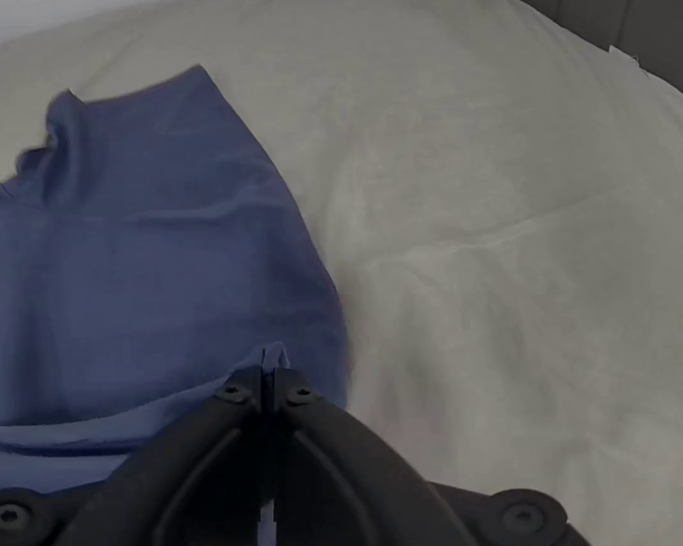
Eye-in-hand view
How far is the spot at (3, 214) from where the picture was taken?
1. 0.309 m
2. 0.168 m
2. 0.168 m
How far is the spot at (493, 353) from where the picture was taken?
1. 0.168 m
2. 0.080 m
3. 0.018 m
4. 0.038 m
1. 0.168 m
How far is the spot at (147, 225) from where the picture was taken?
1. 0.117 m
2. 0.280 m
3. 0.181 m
3. 0.181 m
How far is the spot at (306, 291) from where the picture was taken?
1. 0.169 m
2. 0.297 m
1. 0.169 m
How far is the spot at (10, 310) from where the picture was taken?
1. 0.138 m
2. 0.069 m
1. 0.138 m
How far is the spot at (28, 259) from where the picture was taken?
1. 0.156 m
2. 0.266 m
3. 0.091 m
1. 0.156 m
